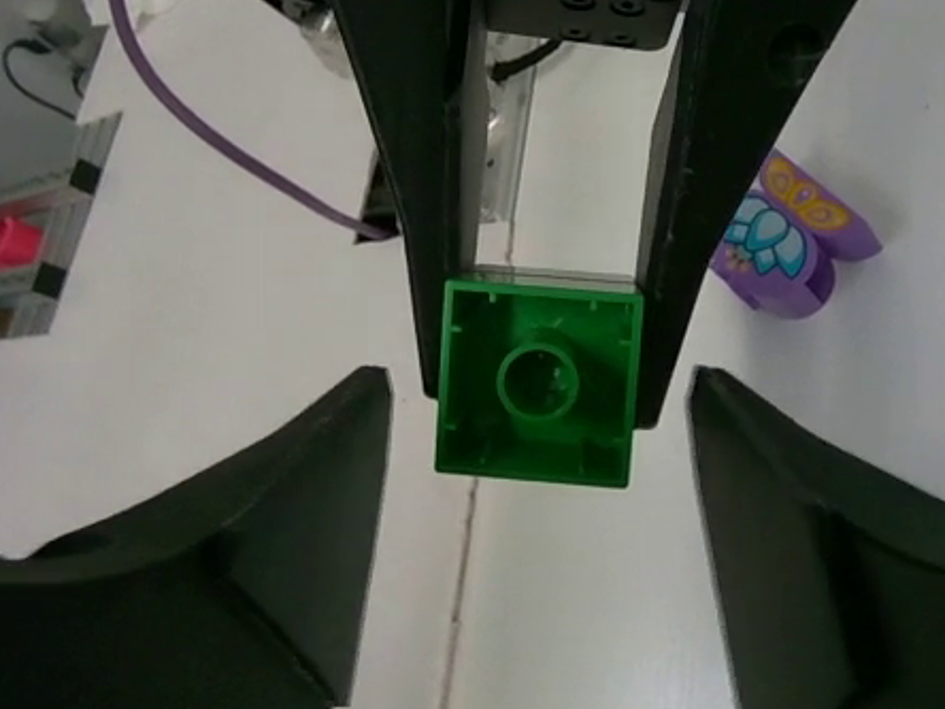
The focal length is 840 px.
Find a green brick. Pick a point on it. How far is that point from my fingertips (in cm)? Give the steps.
Where the fingertips would meet: pixel (538, 392), depth ≈ 14.9 cm
Green brick: pixel (541, 350), depth ≈ 13.4 cm
Ahead = object depth − fingertip depth = 13.4 − 14.9 = -1.5 cm
Right of the fingertips ≈ 0.1 cm
Down from the fingertips ≈ -0.9 cm
Distance = √(ahead² + right² + down²) = √((-1.5)² + 0.1² + (-0.9)²) = 1.8 cm
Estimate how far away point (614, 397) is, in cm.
13.9
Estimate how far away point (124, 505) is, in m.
0.607
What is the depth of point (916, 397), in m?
0.350
